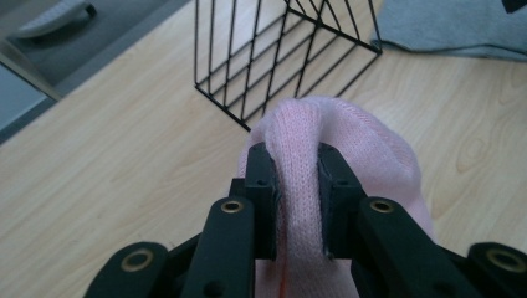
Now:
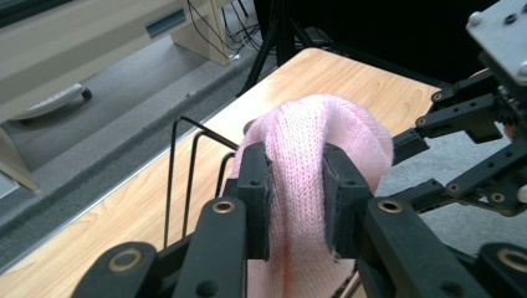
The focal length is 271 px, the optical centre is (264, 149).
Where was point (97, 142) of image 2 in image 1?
[110, 56]
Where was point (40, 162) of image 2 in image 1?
[59, 77]
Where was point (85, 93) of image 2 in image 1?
[89, 9]
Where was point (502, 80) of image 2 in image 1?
moved
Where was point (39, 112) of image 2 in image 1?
[47, 28]
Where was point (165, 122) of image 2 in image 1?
hidden
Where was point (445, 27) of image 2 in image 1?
out of view
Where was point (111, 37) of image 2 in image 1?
out of view
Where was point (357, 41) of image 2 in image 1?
out of view
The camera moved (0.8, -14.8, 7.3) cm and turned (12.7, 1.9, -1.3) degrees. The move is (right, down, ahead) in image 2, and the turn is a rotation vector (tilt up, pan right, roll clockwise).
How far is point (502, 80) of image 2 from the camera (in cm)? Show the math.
Same point in image 1: it moved, so can't triangulate
Depth ≈ 13.9 cm
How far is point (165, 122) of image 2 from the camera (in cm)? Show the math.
Same point in image 1: hidden, so can't triangulate
Depth ≈ 137.3 cm
